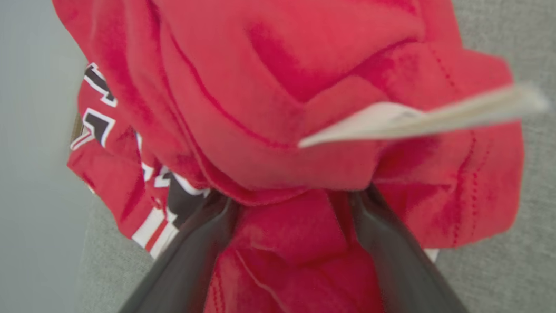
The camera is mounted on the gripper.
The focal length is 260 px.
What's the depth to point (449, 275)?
3.5 inches

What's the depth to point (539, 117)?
3.4 inches

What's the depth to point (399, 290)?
2.5 inches

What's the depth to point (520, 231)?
3.3 inches

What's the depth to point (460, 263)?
3.5 inches

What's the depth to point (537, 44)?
3.5 inches

